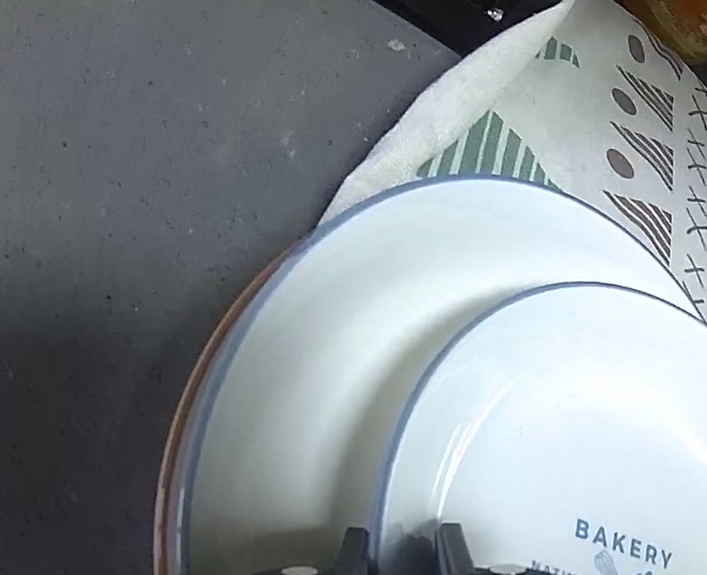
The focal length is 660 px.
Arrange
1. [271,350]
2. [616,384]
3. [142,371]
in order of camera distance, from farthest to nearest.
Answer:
[616,384]
[142,371]
[271,350]

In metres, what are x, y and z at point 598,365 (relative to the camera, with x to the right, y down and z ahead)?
(0.073, 0.022, 0.187)

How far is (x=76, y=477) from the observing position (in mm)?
152

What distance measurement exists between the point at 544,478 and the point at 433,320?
55mm

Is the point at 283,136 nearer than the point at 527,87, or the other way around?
the point at 283,136

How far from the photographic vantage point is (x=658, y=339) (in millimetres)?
191

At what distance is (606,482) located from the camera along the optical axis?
0.182 m

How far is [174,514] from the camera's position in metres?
0.122

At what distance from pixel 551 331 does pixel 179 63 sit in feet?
0.473

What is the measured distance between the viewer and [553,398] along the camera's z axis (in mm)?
181

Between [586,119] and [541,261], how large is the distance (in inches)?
5.11

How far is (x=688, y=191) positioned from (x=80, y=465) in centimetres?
30.9

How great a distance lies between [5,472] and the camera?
0.144 m

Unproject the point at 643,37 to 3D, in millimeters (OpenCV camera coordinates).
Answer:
(162, -150, 335)

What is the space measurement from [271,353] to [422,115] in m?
0.102

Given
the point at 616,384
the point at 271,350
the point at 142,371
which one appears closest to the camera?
the point at 271,350

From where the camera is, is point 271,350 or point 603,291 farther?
point 603,291

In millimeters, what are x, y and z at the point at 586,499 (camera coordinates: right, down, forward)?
(69, 61, 178)

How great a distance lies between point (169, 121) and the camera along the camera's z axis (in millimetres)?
195

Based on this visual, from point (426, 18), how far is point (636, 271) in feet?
0.425

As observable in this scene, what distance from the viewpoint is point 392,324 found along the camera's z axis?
0.543 ft

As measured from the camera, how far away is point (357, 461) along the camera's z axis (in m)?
0.150

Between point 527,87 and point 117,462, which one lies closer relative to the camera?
point 117,462
